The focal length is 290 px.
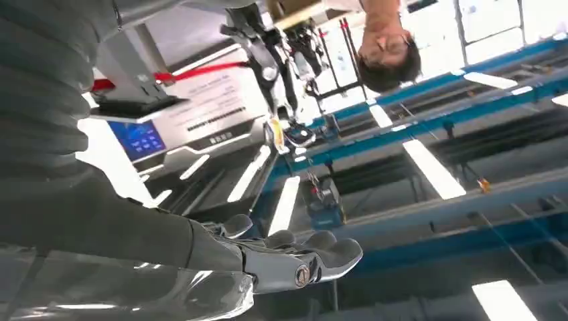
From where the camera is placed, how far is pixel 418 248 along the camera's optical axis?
2149mm

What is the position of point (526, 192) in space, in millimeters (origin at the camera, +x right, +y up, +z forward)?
(1917, -239, 2272)

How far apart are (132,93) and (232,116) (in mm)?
6454

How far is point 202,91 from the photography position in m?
7.468

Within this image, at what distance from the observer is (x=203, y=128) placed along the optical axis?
7989mm

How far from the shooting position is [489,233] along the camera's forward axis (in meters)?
2.015

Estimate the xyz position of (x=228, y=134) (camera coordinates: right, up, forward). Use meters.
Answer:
(-1.537, 0.789, 7.963)

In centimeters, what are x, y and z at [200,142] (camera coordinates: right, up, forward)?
(-235.8, 58.6, 819.0)

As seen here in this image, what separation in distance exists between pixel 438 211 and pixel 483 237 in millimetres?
431

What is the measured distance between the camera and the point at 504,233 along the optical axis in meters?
2.011

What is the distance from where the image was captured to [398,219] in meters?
2.508

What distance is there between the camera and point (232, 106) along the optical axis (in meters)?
7.577

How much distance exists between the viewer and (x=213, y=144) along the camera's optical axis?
26.783 feet

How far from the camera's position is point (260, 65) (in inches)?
75.17
